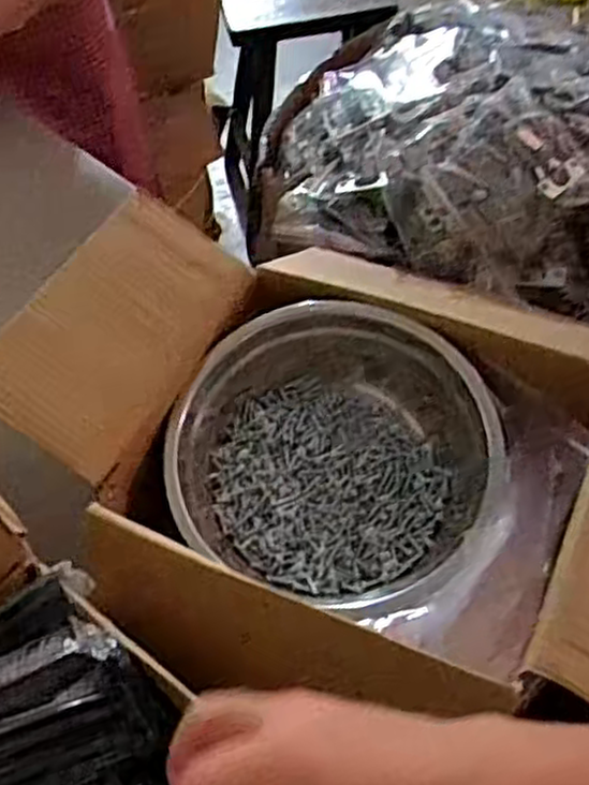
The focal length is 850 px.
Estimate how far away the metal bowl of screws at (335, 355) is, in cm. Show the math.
Opposite edges: (164, 456), (506, 456)
Actual span ≈ 27.2 cm
Apparent span = 506 - 164 = 342 px
Distance from the camera = focal length · actual span / apparent span = 850 · 27.2 / 342 = 67.6 cm
